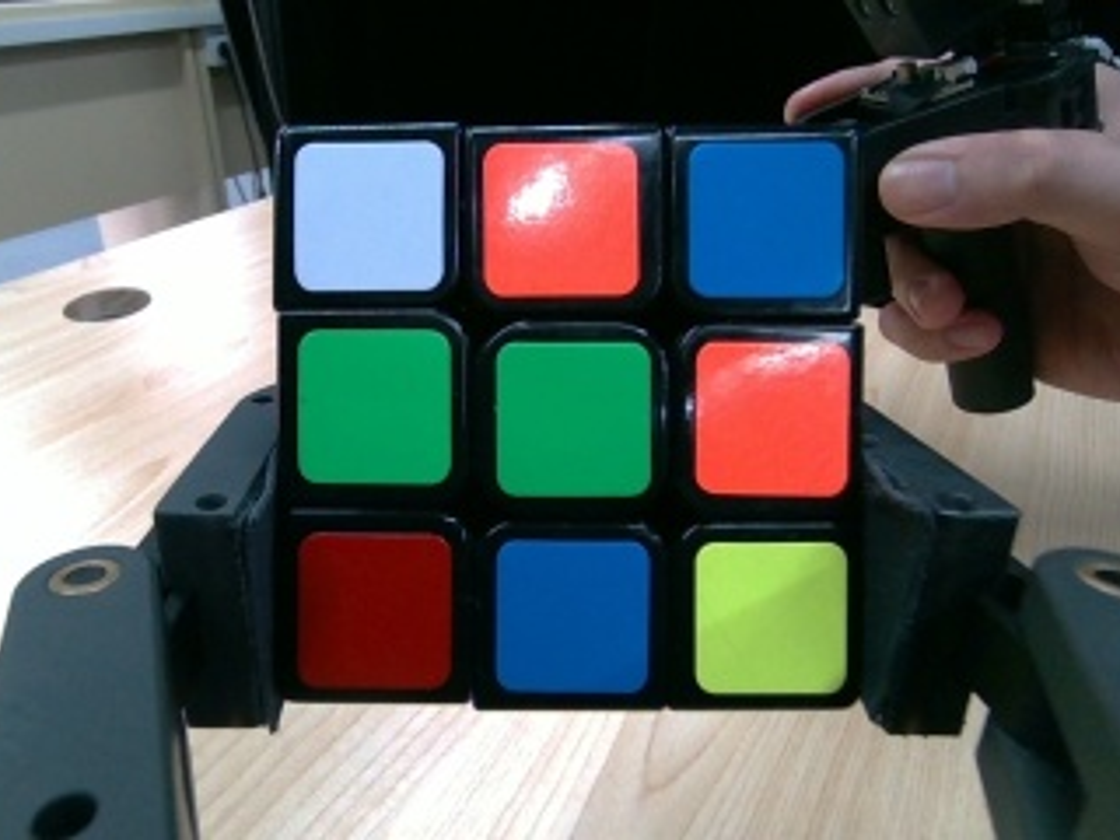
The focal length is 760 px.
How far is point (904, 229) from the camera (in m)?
0.232
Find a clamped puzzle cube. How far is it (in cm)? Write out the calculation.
Pixel: (572, 495)
Endpoints: (567, 127), (567, 705)
Size in the image = 705 - 127 = 578 px
True size: about 5.8 cm
Distance from the camera = focal length * true size / size in the image = 760 * 5.8 / 578 = 7.6 cm
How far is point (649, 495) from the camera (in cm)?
7.6
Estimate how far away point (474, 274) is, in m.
0.076
